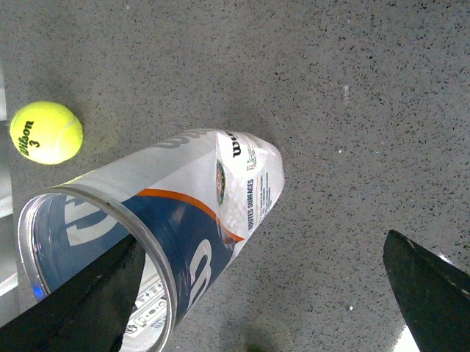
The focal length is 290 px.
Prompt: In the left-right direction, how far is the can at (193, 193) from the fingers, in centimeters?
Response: 2.6 centimeters to the left, more or less.

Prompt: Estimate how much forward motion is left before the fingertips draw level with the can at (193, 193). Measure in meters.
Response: 0.027 meters more.

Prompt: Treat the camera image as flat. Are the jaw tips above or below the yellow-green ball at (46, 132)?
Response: The jaw tips appear below the yellow-green ball at (46, 132) in the camera image.

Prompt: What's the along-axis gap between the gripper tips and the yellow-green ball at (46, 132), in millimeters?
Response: 215 millimeters ahead.

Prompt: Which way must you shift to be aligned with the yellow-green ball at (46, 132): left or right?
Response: I'm going with left.

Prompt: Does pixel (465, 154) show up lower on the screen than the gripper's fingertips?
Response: No.

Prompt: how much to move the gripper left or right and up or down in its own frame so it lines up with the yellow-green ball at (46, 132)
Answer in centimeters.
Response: Move the gripper 20.8 centimeters to the left and 4.0 centimeters down.

